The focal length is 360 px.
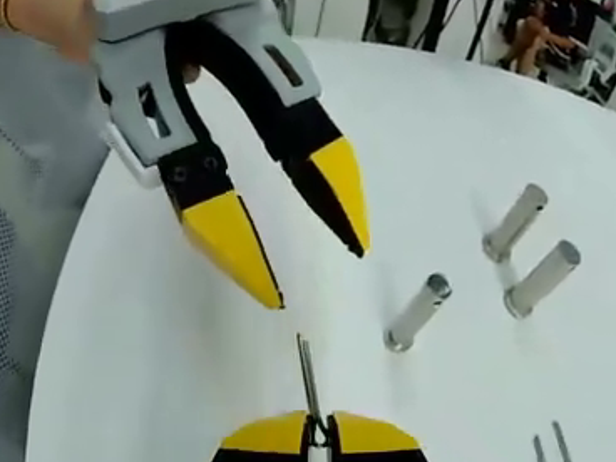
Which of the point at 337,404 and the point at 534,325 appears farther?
the point at 534,325

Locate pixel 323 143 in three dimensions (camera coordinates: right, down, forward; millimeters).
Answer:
(6, -35, 139)

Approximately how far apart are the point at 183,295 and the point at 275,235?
7.4 centimetres

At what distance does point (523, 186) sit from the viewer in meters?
0.308

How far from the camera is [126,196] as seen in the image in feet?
0.826

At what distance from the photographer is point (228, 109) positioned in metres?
0.335

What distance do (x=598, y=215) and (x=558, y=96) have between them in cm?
33.9

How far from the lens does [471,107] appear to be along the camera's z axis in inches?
15.58

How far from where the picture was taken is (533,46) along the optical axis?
1.594 metres

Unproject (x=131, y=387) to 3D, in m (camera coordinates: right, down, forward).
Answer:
(-0.097, 0.085, 0.164)

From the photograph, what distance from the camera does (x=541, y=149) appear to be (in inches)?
14.25

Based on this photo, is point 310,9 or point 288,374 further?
point 310,9

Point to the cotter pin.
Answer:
(307, 374)

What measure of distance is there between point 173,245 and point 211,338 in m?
0.074

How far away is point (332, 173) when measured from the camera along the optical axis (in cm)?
13.8

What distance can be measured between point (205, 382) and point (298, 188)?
4.47 inches

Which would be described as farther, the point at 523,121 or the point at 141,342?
the point at 523,121

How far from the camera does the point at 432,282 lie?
5.88 inches
